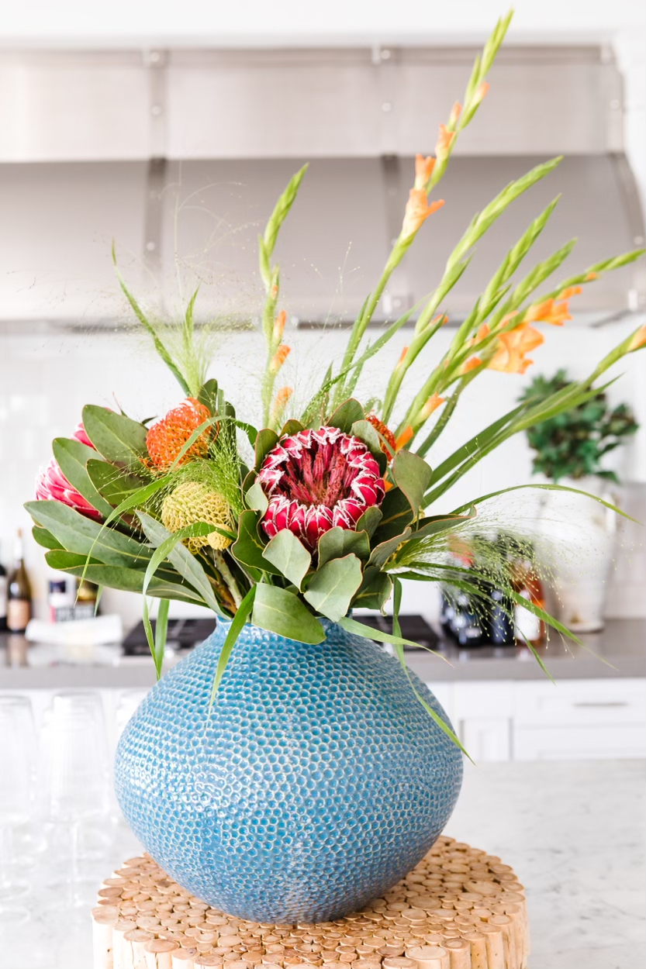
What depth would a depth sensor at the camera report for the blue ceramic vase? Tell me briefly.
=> It's 1.68 m away.
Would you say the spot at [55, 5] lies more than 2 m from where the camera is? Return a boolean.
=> true
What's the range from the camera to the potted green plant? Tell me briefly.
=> Depth: 3.36 m.
